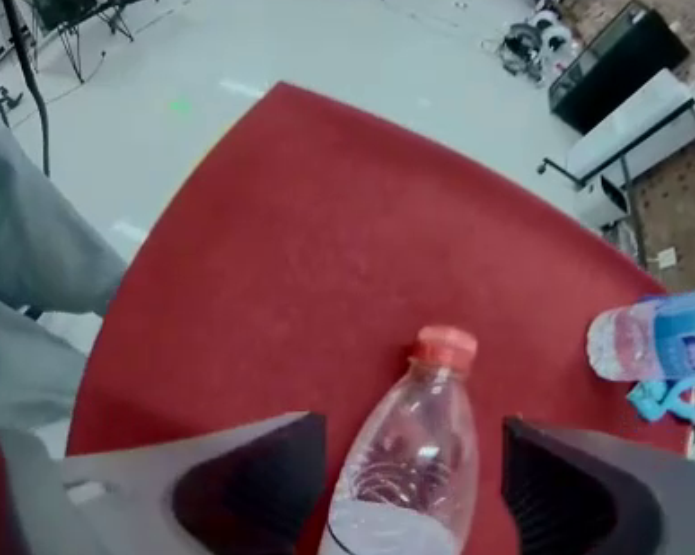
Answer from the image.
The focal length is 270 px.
Farther one, the surface at 345,309 or the red cap at 448,349?
surface at 345,309
Which object has the greater depth, the surface at 496,72 or the surface at 525,512?
surface at 496,72
Which lies at the greater depth: the surface at 264,139 or the surface at 241,288?
surface at 264,139
From where this photo was taken, how far away is the surface at 525,281 in metres? Leave out the unit.
0.186
